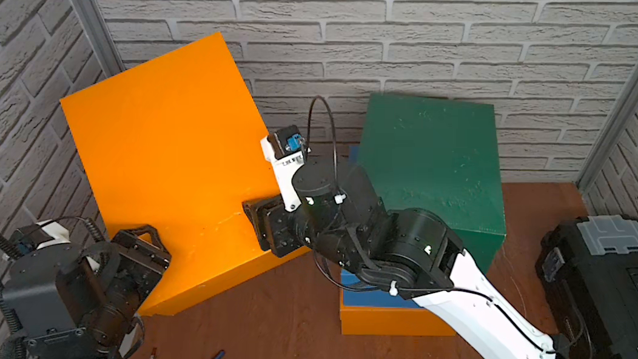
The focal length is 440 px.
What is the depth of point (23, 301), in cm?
35.6
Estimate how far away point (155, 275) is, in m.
0.50
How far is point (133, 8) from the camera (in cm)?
90.3
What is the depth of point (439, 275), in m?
0.42
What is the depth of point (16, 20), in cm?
71.2
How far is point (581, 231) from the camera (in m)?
0.90
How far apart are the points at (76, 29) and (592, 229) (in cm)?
111.7
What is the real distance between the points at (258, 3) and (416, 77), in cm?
38.3
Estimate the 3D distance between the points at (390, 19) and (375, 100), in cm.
18.4
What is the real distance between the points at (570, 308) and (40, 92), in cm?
105.9
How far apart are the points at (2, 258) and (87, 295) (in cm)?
42.7
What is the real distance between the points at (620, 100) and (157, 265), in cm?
109.7
